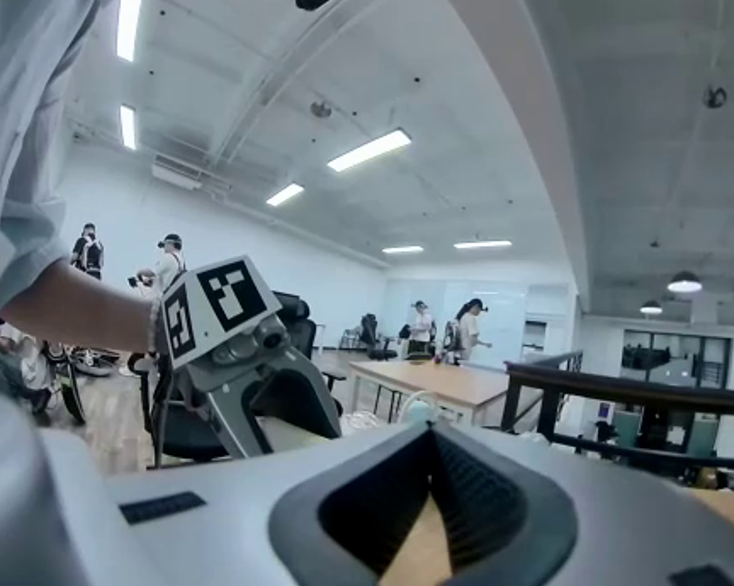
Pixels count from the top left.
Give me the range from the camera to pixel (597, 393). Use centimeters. The camera is 57.4 cm from pixel (597, 393).
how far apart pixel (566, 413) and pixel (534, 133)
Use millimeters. Roughly 3400 mm.
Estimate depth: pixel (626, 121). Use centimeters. It's 142.8 cm away.
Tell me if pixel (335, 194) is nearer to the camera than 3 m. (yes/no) no
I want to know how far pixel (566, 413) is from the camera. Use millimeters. Somewhere near 2513 mm.
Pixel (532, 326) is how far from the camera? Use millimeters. 4469 mm.
